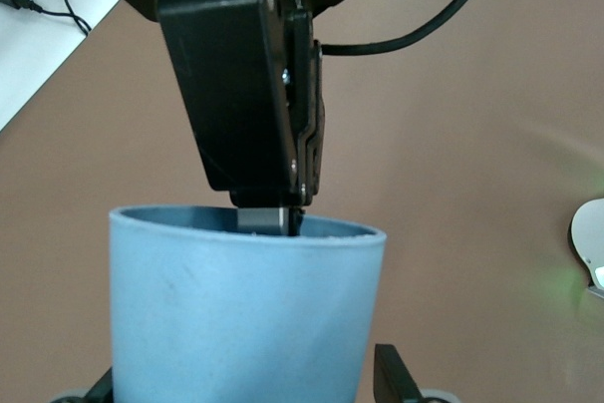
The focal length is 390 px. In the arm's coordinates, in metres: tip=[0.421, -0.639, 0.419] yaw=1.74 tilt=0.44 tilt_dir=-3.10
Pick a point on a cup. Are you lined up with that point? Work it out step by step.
Cup: pixel (236, 338)
Going straight down, the gripper lands at: (263, 367)
Offset right in the image ≈ -0.006 m
Offset up in the image ≈ 0.007 m
Image right, in the arm's axes = (cos(yaw), sin(yaw)) = (cos(1.74), sin(1.74)) = (-0.168, 0.986)
Image up, in the arm's axes = (-sin(yaw), cos(yaw)) = (-0.986, -0.168)
Move = offset right * image right + offset up * image up = -0.006 * (-0.168, 0.986) + 0.007 * (-0.986, -0.168) = (-0.006, -0.007) m
New position = tip + move = (0.421, -0.639) + (-0.006, -0.007) = (0.415, -0.646) m
Distance to move = sqrt((-0.006)^2 + (-0.007)^2) = 0.009 m
Lined up (within 0.02 m)? 0.009 < 0.02, so yes
